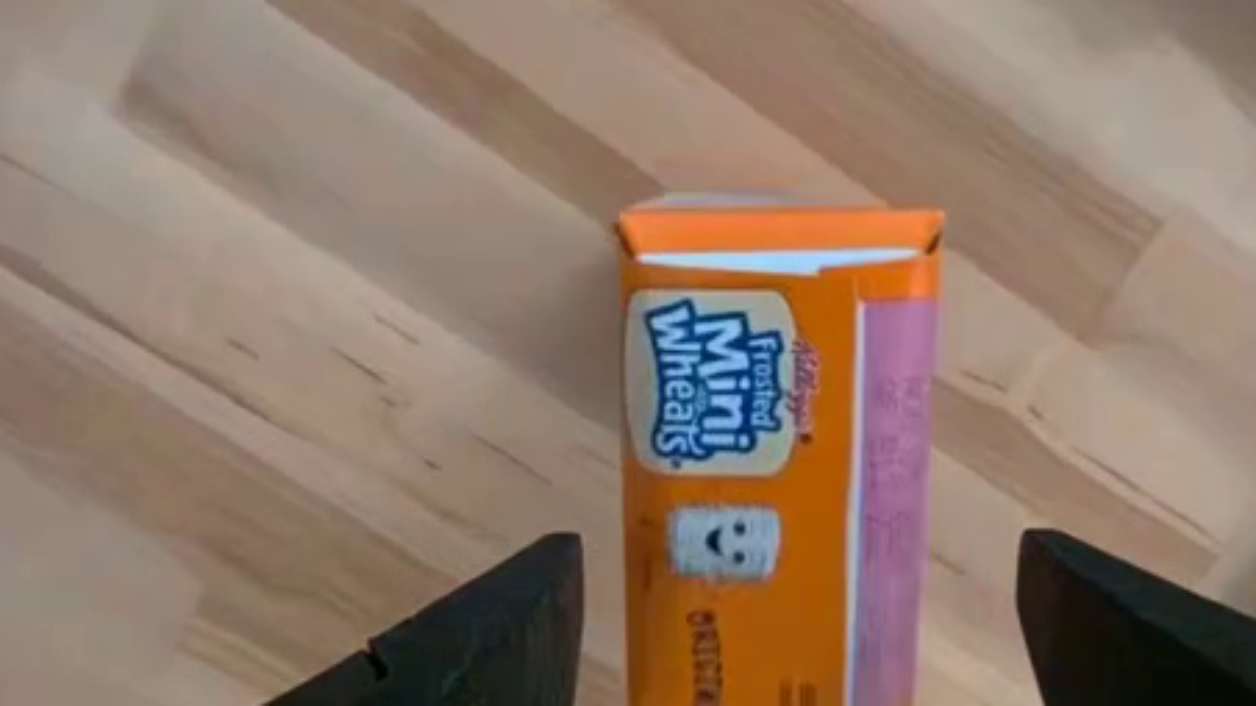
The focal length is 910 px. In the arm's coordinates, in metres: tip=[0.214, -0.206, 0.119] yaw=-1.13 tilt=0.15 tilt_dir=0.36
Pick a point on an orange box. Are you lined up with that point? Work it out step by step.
Orange box: pixel (773, 479)
Where the gripper would land: (810, 551)
Gap right in the image ~ -0.006 m
Gap up in the image ~ 0.009 m
Image right, in the arm's axes = (cos(yaw), sin(yaw)) = (cos(-1.13), sin(-1.13)) = (0.427, -0.904)
Image up, in the arm's axes = (-sin(yaw), cos(yaw)) = (0.904, 0.427)
Move = gap right * image right + gap up * image up = -0.006 * (0.427, -0.904) + 0.009 * (0.904, 0.427) = (0.006, 0.009) m
New position = tip + move = (0.214, -0.206) + (0.006, 0.009) = (0.220, -0.197) m
Length of the move = sqrt(0.006**2 + 0.009**2) = 0.011 m
Lined up (within 0.02 m)? 0.011 < 0.02, so yes
